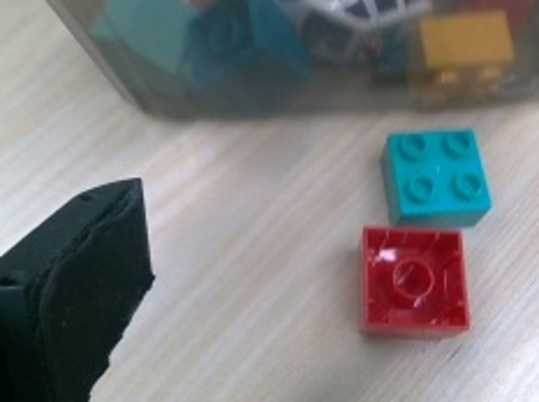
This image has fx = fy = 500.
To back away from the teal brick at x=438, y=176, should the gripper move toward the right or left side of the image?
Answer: left
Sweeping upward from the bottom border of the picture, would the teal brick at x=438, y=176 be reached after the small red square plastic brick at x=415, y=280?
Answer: yes
